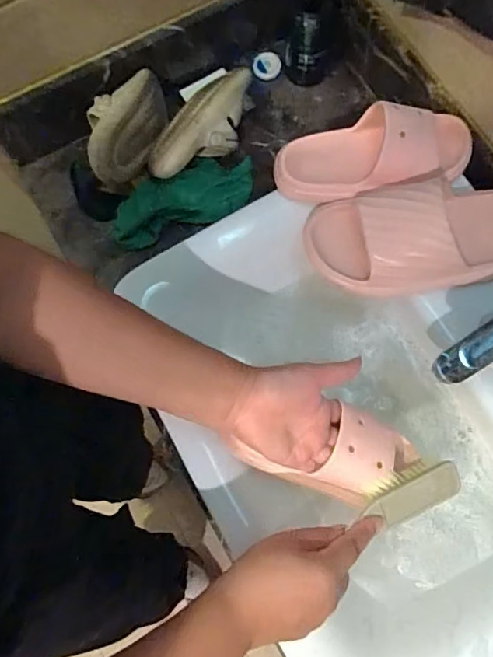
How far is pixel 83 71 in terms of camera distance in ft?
2.098

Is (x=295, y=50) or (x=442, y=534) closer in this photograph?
(x=442, y=534)

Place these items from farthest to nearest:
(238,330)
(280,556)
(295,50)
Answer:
(295,50), (238,330), (280,556)

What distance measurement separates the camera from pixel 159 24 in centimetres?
63.8

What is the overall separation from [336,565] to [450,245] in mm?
313

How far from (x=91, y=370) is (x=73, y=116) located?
1.477 feet

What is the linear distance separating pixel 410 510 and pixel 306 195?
351 millimetres

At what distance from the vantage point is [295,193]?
22.33 inches

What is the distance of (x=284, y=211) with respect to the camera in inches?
22.91

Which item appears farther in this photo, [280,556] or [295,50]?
[295,50]

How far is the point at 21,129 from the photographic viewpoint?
670 mm

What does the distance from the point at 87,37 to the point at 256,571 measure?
615mm

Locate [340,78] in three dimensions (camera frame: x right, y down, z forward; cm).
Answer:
(13.7, -36.1, 71.9)

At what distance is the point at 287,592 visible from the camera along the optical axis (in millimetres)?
377

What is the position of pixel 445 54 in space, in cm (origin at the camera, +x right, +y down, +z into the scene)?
(23.5, -32.2, 58.2)

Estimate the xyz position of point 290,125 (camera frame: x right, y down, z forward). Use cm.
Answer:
(6.4, -29.4, 72.0)

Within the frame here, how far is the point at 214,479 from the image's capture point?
51.3cm

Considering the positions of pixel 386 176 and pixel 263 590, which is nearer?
pixel 263 590

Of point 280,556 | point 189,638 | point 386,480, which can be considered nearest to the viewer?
point 189,638

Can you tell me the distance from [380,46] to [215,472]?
58.2 centimetres

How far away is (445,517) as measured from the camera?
1.763 feet

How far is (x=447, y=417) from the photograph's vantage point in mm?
563

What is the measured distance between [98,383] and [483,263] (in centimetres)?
40.8
